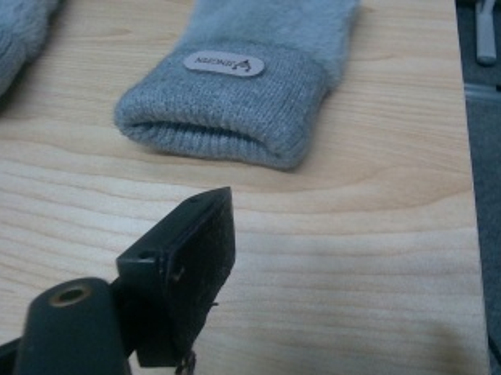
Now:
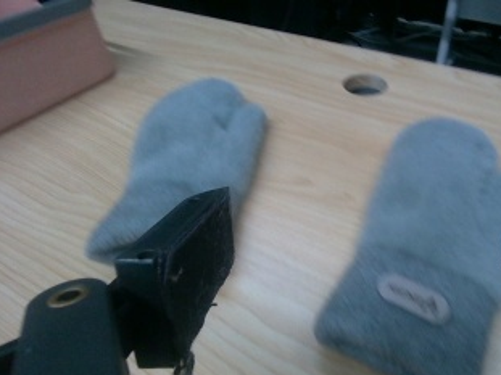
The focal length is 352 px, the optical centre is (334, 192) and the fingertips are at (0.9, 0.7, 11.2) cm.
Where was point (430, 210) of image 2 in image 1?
[247, 2]
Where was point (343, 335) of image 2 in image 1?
[143, 108]
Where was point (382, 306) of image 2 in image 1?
[186, 74]
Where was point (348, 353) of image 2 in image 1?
[163, 142]
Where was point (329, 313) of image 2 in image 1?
[127, 94]
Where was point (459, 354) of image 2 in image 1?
[276, 98]
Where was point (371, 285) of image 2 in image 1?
[176, 64]
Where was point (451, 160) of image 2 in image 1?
out of view
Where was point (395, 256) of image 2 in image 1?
[209, 43]
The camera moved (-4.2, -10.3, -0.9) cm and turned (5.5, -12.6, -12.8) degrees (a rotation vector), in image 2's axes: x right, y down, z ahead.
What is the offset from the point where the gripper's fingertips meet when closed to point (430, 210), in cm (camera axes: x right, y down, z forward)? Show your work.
In image 1: (247, 2)
Lens distortion: small
Without the rotation = (247, 2) rotated by (-5.5, 12.6, 12.8) degrees = (365, 41)
Parallax in y = 41 - 210 = -169 px
Pixels from centre = 41 - 192 = -151 px
Depth = (focal length * move down - pixels from centre * move ahead) / parallax = (352 * (-10.3) - (-151) * (-0.9)) / (-169) = (-3625.6 - 135.9) / (-169) = -3761.5 / (-169) = 22.3 cm
Right of the camera = (x - centre x) * depth / focal length = (430 - 334) * 22.3 / 352 = 6.1 cm
Down from the camera = (y - centre y) * depth / focal length = (210 - 192) * 22.3 / 352 = 1.1 cm
Offset = (right, down, depth) - fingertips = (6.1, 1.1, 22.3) - (0.9, 0.7, 11.2) = (5.2, 0.4, 11.1) cm
Between the fingers? no
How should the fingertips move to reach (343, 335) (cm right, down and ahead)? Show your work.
In image 1: (143, 108)
Lens distortion: small
Without the rotation = (143, 108) rotated by (-5.5, 12.6, 12.8) degrees = (253, 120)
Parallax in y = 120 - 335 = -215 px
Pixels from centre = 120 - 192 = -72 px
Depth = (focal length * move down - pixels from centre * move ahead) / parallax = (352 * (-10.3) - (-72) * (-0.9)) / (-215) = (-3625.6 - 64.8) / (-215) = -3690.4 / (-215) = 17.2 cm
Right of the camera = (x - centre x) * depth / focal length = (343 - 334) * 17.2 / 352 = 0.4 cm
Down from the camera = (y - centre y) * depth / focal length = (335 - 192) * 17.2 / 352 = 7.0 cm
Offset = (right, down, depth) - fingertips = (0.4, 7.0, 17.2) - (0.9, 0.7, 11.2) = (-0.5, 6.3, 6.0) cm
Between the fingers? no
